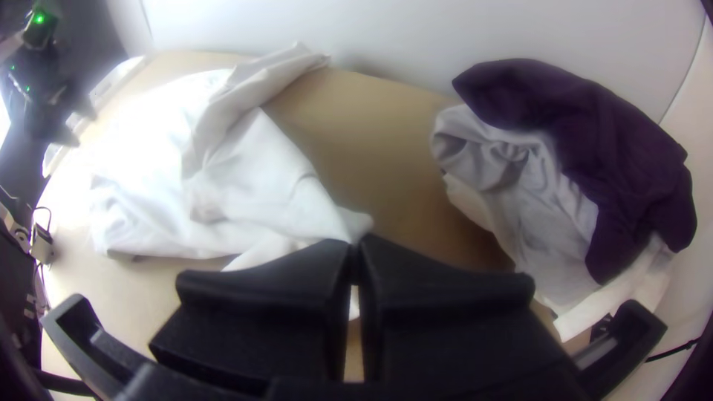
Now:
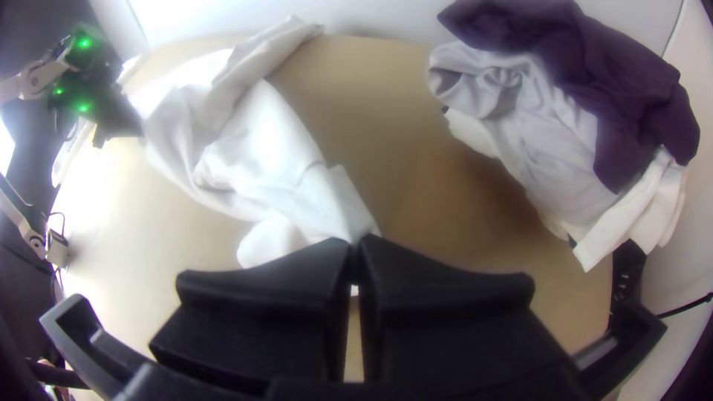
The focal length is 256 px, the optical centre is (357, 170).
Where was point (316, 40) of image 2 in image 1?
[319, 72]
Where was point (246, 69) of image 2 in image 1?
[243, 95]
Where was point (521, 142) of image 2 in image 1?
[517, 222]
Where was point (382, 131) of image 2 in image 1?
[378, 185]
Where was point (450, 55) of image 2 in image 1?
[458, 119]
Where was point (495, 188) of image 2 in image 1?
[485, 254]
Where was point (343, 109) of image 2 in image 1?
[340, 156]
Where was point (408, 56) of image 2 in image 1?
[413, 102]
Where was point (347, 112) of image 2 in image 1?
[344, 160]
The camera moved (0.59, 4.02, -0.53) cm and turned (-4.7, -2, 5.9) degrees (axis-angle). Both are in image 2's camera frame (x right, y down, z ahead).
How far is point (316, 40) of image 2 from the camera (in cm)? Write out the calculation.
Match in image 1: (319, 72)
Lens distortion: too large to triangulate
Depth: about 46.1 cm
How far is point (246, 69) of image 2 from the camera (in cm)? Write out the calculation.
Match in image 1: (243, 95)
Lens distortion: too large to triangulate
Depth: about 35.7 cm
